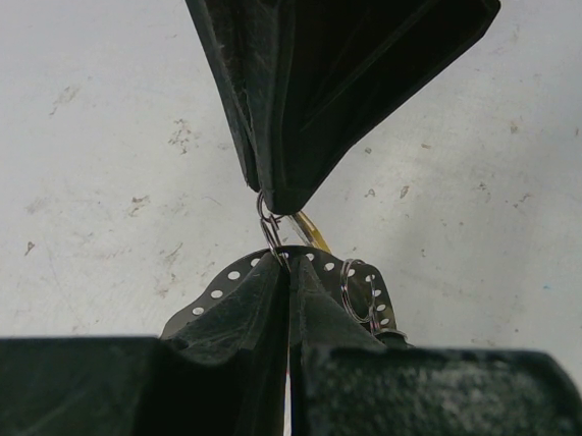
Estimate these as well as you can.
<question>What's the camera depth reading for the spot at (x=264, y=8)?</question>
<answer>roughly 78 millimetres</answer>
<question>Give me the depth of the spot at (x=249, y=64).</question>
<answer>roughly 94 millimetres</answer>
<question>Estimate depth: the spot at (x=570, y=47).</question>
<answer>roughly 343 millimetres</answer>
<question>What's the distance between the spot at (x=420, y=77) and the spot at (x=551, y=270)?</question>
<answer>roughly 218 millimetres</answer>
<question>Could you tell me how far apart the spot at (x=570, y=47) and the spot at (x=249, y=64) really are?</question>
<answer>roughly 356 millimetres</answer>
